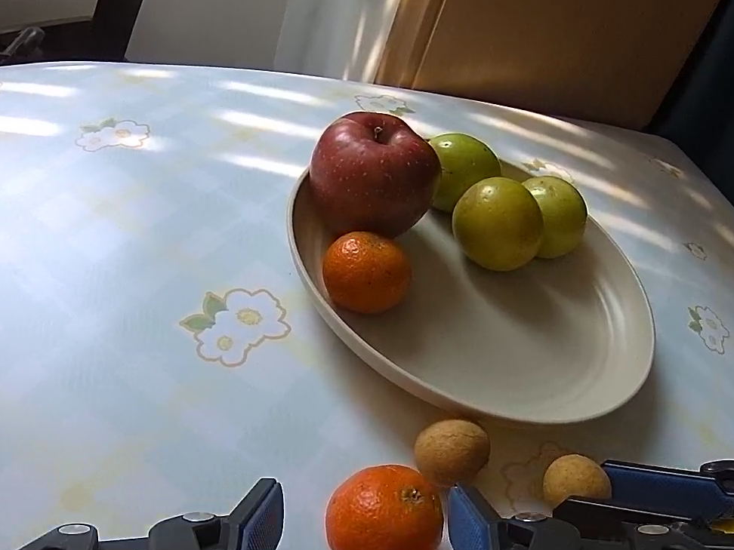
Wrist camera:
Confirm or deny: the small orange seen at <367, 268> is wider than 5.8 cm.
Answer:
no
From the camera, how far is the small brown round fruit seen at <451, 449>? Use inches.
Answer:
It's roughly 7.8 in from the lens.
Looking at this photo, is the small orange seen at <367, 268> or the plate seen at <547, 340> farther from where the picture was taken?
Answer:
The plate, I'd say.
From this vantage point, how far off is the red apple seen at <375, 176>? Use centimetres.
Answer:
Maybe 23.5 cm.
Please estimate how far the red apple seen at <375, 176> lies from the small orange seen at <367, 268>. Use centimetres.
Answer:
Just about 4.2 cm.
